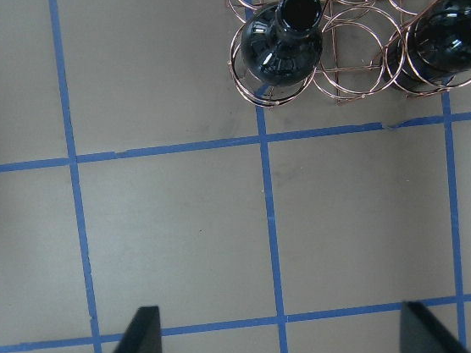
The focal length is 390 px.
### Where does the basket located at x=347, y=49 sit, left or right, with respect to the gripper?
For the basket located at x=347, y=49, it's right.

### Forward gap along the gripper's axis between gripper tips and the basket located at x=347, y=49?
About 0.358 metres.

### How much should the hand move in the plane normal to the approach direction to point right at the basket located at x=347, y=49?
The gripper should go 0.112 metres right and 0.169 metres up.

